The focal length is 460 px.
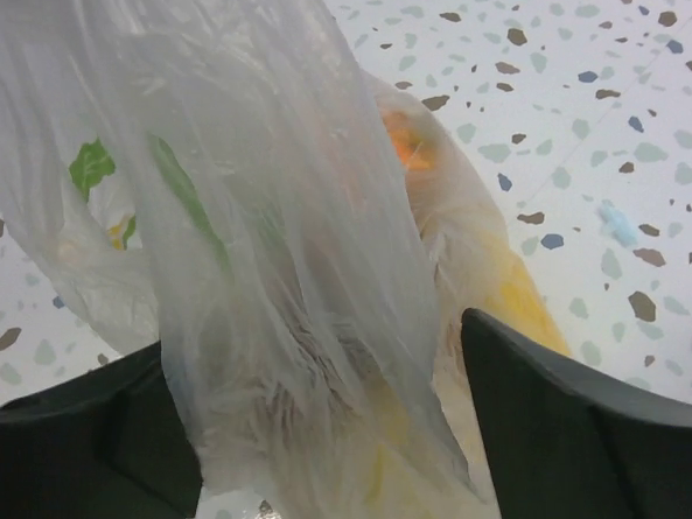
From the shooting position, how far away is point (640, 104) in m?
0.362

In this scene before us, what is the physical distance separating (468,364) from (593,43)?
375mm

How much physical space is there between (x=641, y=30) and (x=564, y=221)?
205 millimetres

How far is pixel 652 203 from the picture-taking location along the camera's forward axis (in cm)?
32.8

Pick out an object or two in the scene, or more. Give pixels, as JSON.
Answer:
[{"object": "bag", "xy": [295, 269]}, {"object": "orange fruit", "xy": [410, 141]}]

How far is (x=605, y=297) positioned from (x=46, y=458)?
0.326 m

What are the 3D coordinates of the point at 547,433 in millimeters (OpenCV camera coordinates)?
(37, 32, 84)

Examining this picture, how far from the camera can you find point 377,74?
1.305 ft

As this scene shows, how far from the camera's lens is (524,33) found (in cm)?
40.2

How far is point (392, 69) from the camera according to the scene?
0.398m

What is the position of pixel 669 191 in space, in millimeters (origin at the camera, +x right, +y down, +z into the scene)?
(237, -50, 331)

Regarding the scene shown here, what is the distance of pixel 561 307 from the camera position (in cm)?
30.5

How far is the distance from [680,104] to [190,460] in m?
0.428

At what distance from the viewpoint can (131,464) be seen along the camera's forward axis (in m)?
0.081

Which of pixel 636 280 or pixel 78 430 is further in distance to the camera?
pixel 636 280

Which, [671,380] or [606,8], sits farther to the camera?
[606,8]

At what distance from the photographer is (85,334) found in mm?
328

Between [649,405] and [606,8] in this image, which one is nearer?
[649,405]
